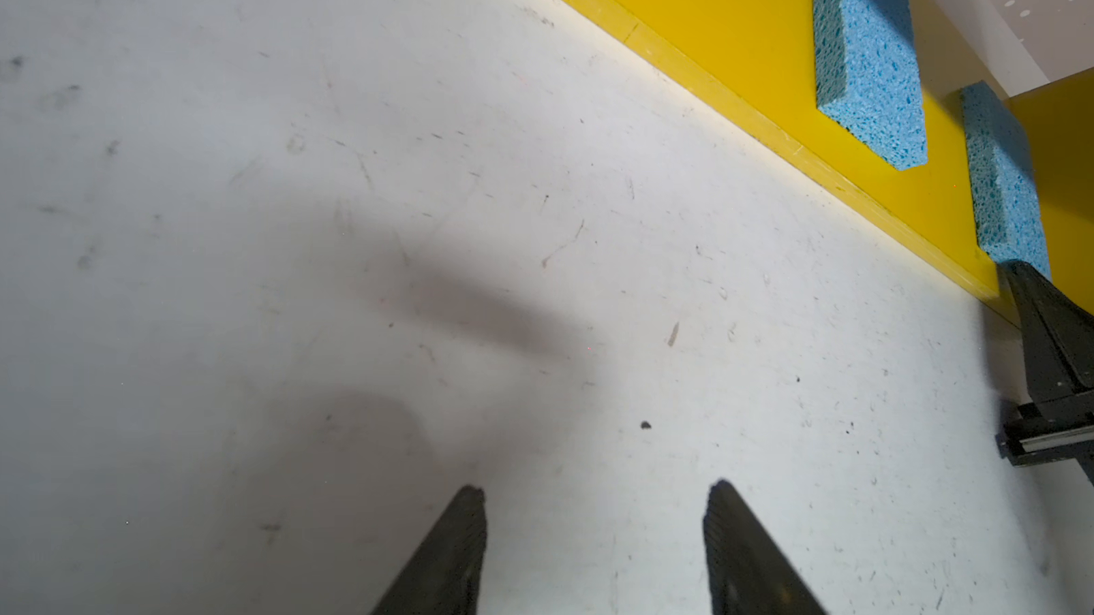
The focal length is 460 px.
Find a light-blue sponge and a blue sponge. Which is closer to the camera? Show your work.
Light-blue sponge: at (1007, 211), depth ~ 29.0 cm
Blue sponge: at (866, 67), depth ~ 21.6 cm
Comparison: 21.6 < 29.0
Closer: blue sponge
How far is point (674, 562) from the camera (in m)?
0.136
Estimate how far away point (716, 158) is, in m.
0.184
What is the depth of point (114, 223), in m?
0.085
